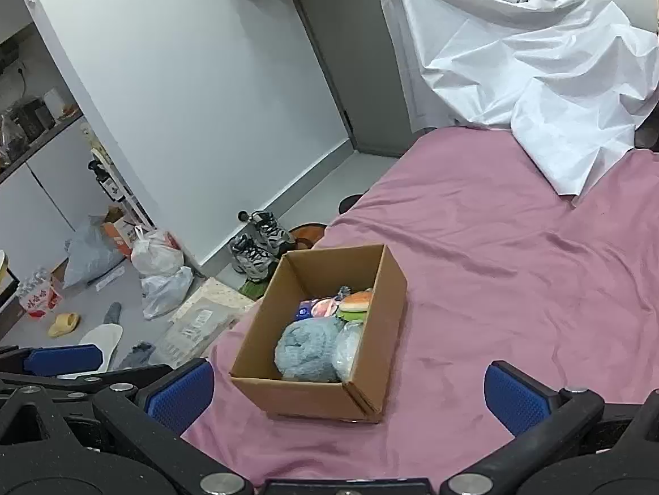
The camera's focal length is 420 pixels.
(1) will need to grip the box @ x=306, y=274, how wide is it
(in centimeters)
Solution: 17.9cm
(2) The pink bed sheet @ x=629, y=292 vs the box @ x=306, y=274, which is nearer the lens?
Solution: The pink bed sheet
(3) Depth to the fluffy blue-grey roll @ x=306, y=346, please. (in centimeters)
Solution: 48.0cm
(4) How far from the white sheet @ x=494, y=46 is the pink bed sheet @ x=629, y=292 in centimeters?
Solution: 65.7cm
